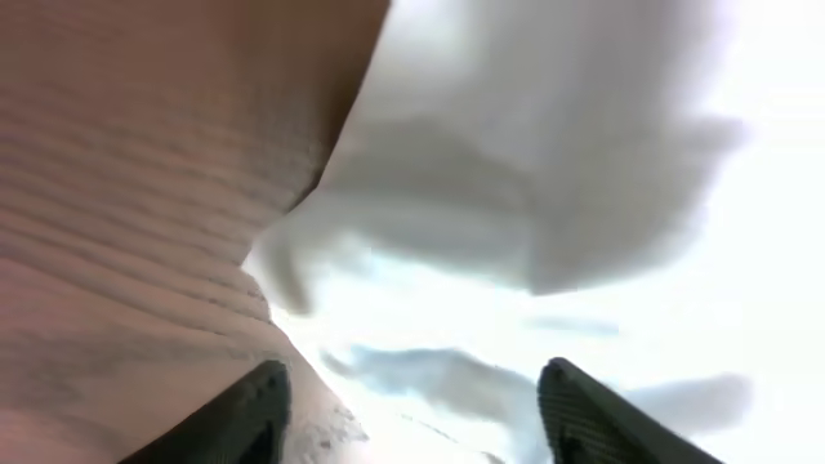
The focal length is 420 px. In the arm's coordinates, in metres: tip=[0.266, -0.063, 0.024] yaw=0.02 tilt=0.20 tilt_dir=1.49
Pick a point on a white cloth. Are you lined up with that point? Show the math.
White cloth: pixel (562, 208)
Where the gripper would land: (410, 322)
Error right in the image ≈ 0.042 m
Error up in the image ≈ 0.034 m
Image right, in the arm's axes = (cos(yaw), sin(yaw)) = (cos(0.02), sin(0.02)) = (1.000, 0.020)
Image up, in the arm's axes = (-sin(yaw), cos(yaw)) = (-0.020, 1.000)
Move = error right * image right + error up * image up = 0.042 * (1.000, 0.020) + 0.034 * (-0.020, 1.000) = (0.041, 0.035) m
New position = tip + move = (0.266, -0.063) + (0.041, 0.035) = (0.307, -0.028) m
Length of the move = sqrt(0.041^2 + 0.035^2) = 0.054 m
Lined up (within 0.02 m)? 0.054 >= 0.02, so no
